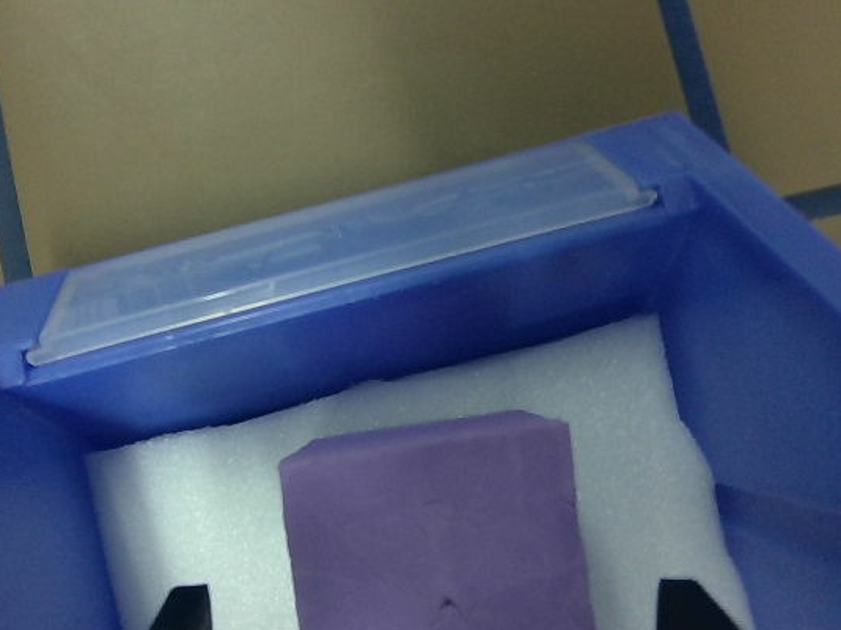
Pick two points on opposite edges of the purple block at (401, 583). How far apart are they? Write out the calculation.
Physical size: about 5.8 cm
Edges: (295, 598), (583, 558)
Size in the image = sqrt((583 - 295)^2 + (598 - 558)^2) = 291 px
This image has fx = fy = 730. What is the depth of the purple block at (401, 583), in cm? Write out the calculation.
Depth = focal length * physical size / size in the image = 730 * 5.8 / 291 = 14.5 cm
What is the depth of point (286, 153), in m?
0.251
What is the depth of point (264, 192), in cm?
25.0
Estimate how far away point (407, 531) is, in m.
0.145
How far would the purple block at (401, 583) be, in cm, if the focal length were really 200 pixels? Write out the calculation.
Depth = focal length * physical size / size in the image = 200 * 5.8 / 291 = 4.0 cm
